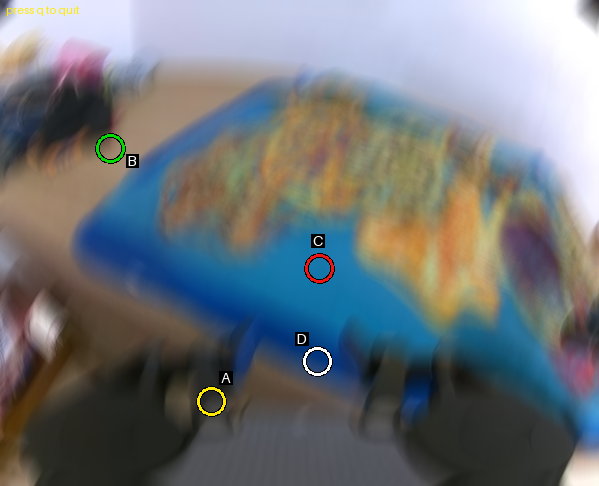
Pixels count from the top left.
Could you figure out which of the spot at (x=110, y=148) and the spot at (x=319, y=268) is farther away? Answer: The spot at (x=110, y=148).
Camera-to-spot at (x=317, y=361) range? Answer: About 21.8 cm.
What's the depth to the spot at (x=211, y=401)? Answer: About 6.1 cm.
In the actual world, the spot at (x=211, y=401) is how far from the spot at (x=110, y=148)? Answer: About 55.9 cm.
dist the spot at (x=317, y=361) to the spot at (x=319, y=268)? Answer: About 9.8 cm.
